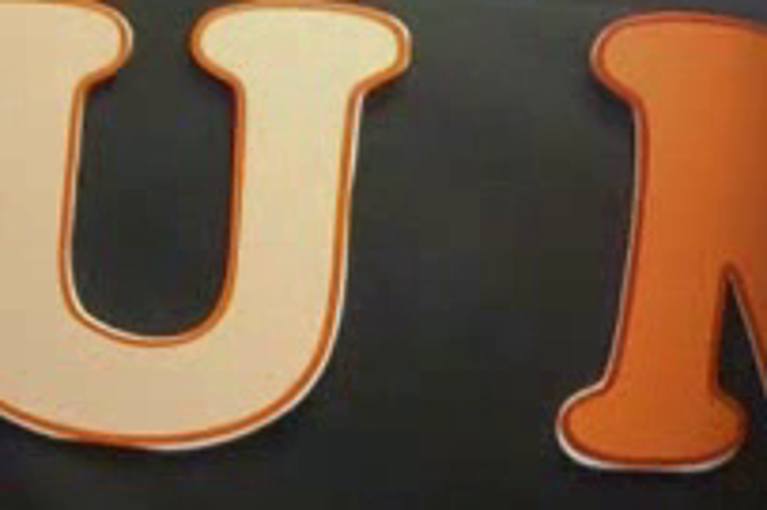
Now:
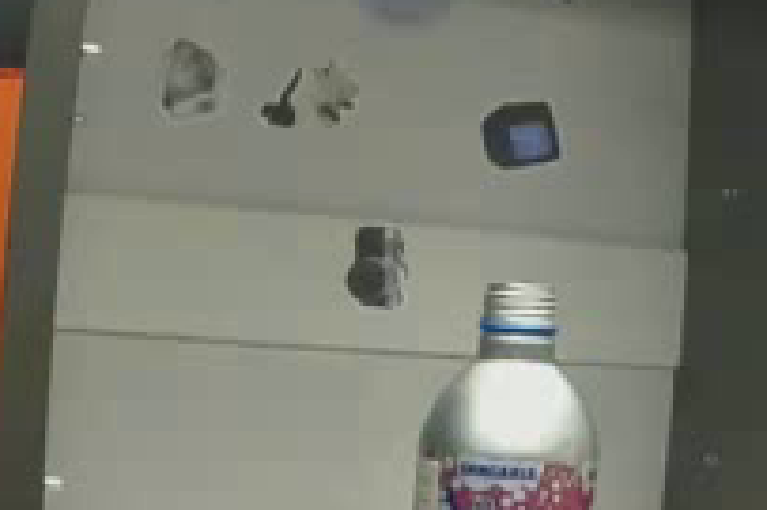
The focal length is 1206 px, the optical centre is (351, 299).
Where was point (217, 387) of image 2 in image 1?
out of view
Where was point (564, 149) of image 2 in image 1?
out of view
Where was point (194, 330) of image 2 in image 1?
out of view
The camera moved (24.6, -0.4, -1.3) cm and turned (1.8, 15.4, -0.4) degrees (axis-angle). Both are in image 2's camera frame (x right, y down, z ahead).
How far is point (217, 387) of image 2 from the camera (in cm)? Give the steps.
Same point in image 1: out of view, so can't triangulate
Estimated depth: about 63.1 cm
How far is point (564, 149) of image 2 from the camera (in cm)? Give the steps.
Same point in image 1: out of view, so can't triangulate
Estimated depth: about 69.2 cm
